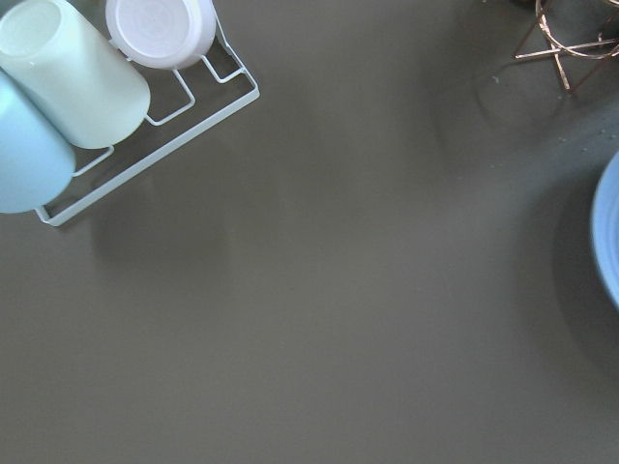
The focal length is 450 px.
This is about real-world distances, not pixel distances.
<question>Next, the distance between the point at x=309, y=105 and the point at x=543, y=197.</question>
<answer>Roughly 9.0 in.</answer>
<question>From the camera's viewpoint, is the point at x=349, y=208 closer in than the point at x=17, y=90? Return a boolean.</question>
<answer>False</answer>
<question>When you look at this photo, can you tell me which of the two, the point at x=141, y=418 or the point at x=156, y=80, is positioned farther away from the camera that took it?</question>
<answer>The point at x=156, y=80.</answer>
<question>Give me the range from the camera to the point at x=543, y=197.</question>
<answer>Roughly 15.9 in.</answer>
<question>Under 36 in from the camera, the point at x=309, y=105? Return a boolean.</question>
<answer>True</answer>
<question>The point at x=12, y=217 is how far from the camera?</question>
<answer>Roughly 16.3 in.</answer>
